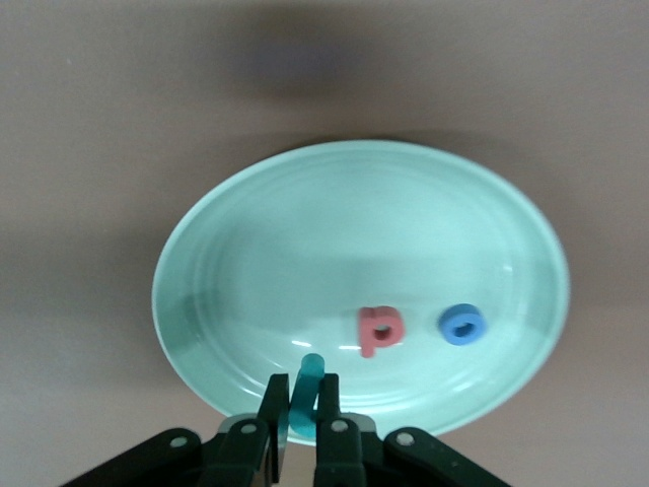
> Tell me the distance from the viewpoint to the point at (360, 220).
0.182 metres
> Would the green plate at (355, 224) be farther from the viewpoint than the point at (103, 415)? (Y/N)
N
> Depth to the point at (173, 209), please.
0.185 metres
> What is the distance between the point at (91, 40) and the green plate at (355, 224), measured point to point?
0.128 metres
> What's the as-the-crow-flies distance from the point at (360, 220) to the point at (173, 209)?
0.088 metres
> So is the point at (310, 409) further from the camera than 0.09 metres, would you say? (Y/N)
Y
